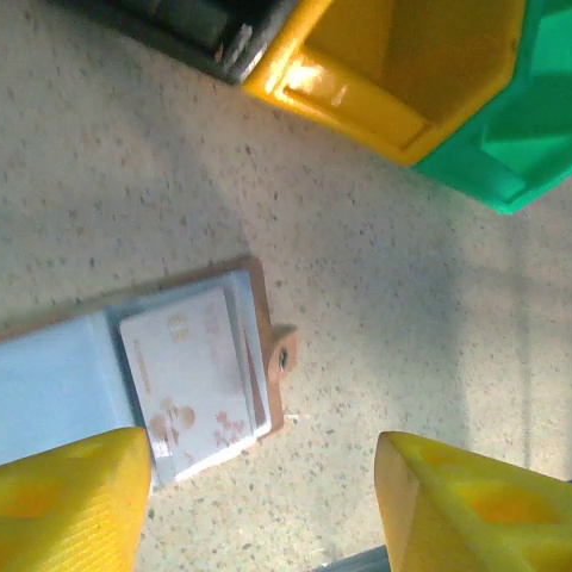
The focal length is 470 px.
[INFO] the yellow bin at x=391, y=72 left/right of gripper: right
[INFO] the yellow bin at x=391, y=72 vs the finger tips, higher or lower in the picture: higher
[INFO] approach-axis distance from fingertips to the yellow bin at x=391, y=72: 23.5 cm
